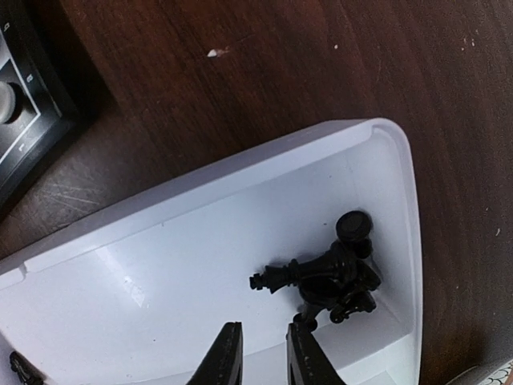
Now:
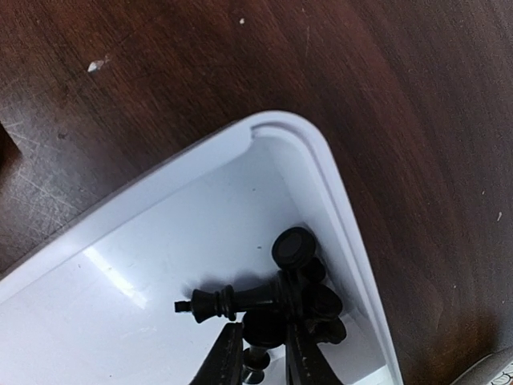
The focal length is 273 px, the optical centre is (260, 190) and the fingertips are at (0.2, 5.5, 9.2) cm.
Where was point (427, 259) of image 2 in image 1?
[439, 258]
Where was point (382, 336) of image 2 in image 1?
[416, 307]
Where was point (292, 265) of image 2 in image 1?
[352, 238]
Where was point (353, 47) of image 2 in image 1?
[408, 81]
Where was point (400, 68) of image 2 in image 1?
[437, 101]
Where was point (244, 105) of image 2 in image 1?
[330, 111]
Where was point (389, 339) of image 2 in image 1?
[420, 312]
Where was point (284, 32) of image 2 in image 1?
[364, 61]
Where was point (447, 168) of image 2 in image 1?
[462, 183]
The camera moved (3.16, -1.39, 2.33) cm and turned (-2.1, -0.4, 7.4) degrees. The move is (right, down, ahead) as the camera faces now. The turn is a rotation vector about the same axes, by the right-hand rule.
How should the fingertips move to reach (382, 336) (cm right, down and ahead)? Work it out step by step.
In image 1: (416, 307)
Lens distortion: too large to triangulate
Estimated depth ≈ 7.2 cm
Right of the camera ≈ 3.9 cm
Down from the camera ≈ 4.7 cm
From the fingertips = (right, down, depth) − fingertips = (3.9, 4.7, 7.2) − (0.2, 5.5, 9.2) = (3.7, -0.8, -2.0) cm
Between the fingers? maybe
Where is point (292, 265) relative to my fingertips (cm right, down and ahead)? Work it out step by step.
In image 1: (352, 238)
Lens distortion: too large to triangulate
Estimated depth ≈ 8.9 cm
Right of the camera = (x − centre x) × depth / focal length = (292 − 260) × 8.9 / 273 = 1.0 cm
Down from the camera = (y − centre y) × depth / focal length = (265 − 190) × 8.9 / 273 = 2.4 cm
From the fingertips = (right, down, depth) − fingertips = (1.0, 2.4, 8.9) − (0.2, 5.5, 9.2) = (0.8, -3.1, -0.3) cm
Between the fingers? no
